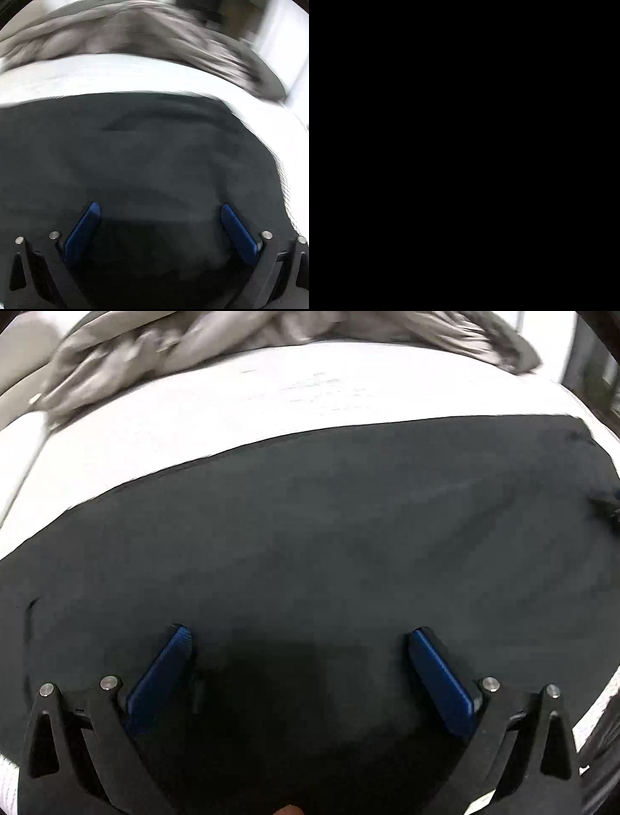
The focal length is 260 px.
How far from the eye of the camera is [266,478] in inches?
6.51

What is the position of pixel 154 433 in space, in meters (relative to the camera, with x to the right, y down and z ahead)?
(-0.190, -0.160, 0.252)

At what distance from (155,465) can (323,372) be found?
0.295m

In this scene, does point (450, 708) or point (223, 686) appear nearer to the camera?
point (450, 708)

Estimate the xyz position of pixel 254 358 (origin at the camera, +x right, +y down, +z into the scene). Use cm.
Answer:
(-10.6, -41.1, 39.8)

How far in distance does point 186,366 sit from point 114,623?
547mm

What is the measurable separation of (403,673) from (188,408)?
37.1cm

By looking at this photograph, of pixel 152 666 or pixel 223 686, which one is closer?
pixel 152 666

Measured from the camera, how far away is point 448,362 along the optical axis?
42.7cm

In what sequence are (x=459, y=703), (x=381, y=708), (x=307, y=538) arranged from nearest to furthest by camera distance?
1. (x=459, y=703)
2. (x=381, y=708)
3. (x=307, y=538)

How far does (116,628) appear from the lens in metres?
0.115

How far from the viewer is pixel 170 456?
22.0cm

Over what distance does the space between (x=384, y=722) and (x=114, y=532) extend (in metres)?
0.205

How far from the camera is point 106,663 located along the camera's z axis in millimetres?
105

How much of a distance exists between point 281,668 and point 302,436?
0.168 meters

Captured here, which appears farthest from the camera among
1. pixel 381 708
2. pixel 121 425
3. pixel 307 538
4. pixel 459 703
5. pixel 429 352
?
pixel 429 352

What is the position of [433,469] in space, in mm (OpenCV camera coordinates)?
(91, -68, 169)

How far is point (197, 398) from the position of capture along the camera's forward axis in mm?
297

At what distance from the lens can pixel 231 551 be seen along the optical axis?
13.8 centimetres

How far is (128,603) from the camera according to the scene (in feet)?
0.404

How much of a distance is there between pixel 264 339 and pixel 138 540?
0.569 m

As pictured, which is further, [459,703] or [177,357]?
[177,357]

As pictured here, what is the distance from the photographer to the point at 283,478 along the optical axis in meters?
0.165
